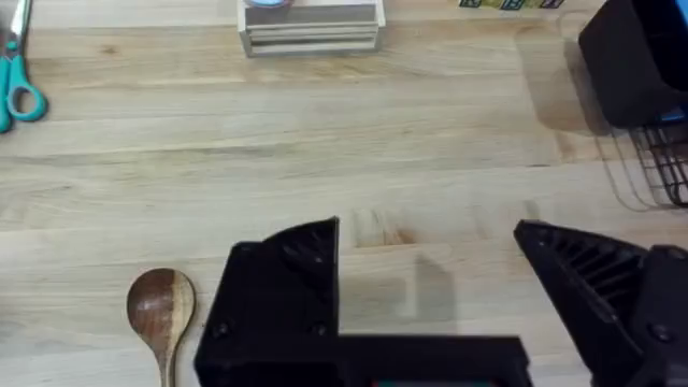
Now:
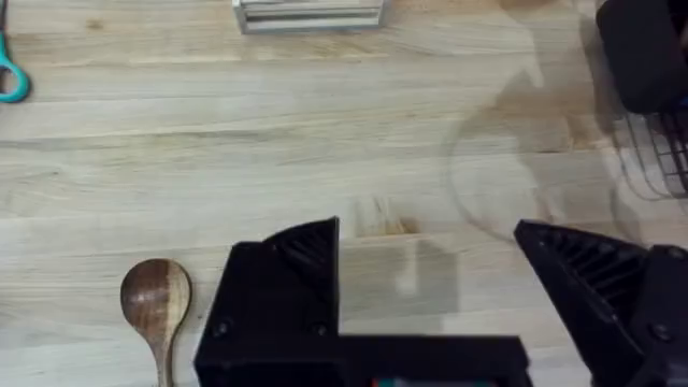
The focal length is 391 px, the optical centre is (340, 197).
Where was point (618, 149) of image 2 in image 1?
[605, 163]
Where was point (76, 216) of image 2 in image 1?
[86, 228]
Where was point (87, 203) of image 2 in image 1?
[97, 216]
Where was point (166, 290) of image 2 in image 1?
[170, 298]
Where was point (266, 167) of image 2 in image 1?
[268, 181]
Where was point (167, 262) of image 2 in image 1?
[172, 272]
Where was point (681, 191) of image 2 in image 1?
[667, 203]
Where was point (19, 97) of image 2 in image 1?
[37, 116]
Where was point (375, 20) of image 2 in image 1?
[372, 44]
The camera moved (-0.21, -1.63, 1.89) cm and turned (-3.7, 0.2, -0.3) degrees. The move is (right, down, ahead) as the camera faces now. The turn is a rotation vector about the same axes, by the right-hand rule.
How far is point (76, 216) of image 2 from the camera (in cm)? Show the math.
Match in image 1: (86, 228)
Lens distortion: small
Without the rotation = (86, 228) rotated by (3.7, -0.2, 0.3) degrees = (85, 201)
Disparity in y = 201 − 216 = -15 px
Pixels from centre = 201 − 197 = 4 px
Depth = (focal length × move down − pixels from centre × move ahead) ÷ disparity = (391 × (-1.63) − 4 × 1.89) ÷ (-15) = (-637.33 − 7.56) ÷ (-15) = -644.89 ÷ (-15) = 43.0 cm
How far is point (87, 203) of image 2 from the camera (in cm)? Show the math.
Match in image 1: (97, 216)
Lens distortion: small
Without the rotation = (97, 216) rotated by (3.7, -0.2, 0.3) degrees = (95, 189)
Disparity in y = 189 − 203 = -14 px
Pixels from centre = 189 − 197 = -8 px
Depth = (focal length × move down − pixels from centre × move ahead) ÷ disparity = (391 × (-1.63) − (-8) × 1.89) ÷ (-14) = (-637.33 − (-15.12)) ÷ (-14) = -622.21 ÷ (-14) = 44.4 cm
